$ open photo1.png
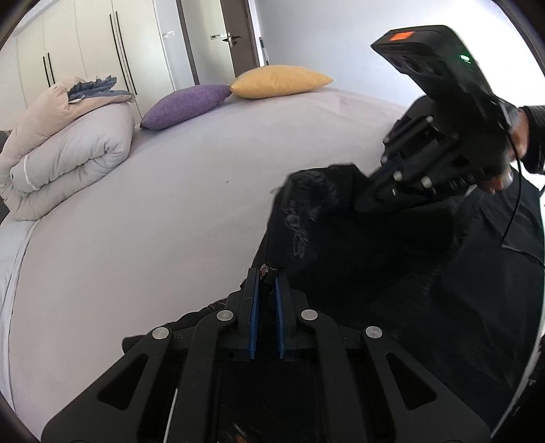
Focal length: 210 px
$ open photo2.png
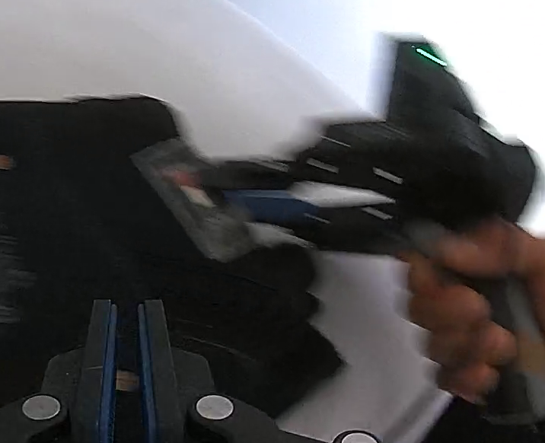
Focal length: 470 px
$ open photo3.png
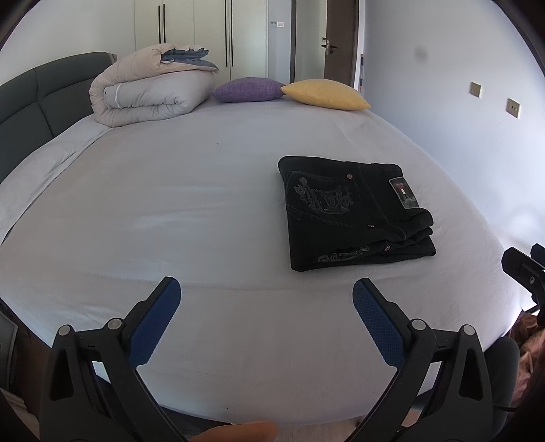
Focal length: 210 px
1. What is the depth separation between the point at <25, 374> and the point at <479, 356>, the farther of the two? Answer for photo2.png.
4.8 cm
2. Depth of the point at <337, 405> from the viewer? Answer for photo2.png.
26.2 cm
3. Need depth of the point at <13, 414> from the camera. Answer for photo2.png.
7.2 cm
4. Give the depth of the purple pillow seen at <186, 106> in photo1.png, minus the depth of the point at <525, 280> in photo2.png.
47.7 cm
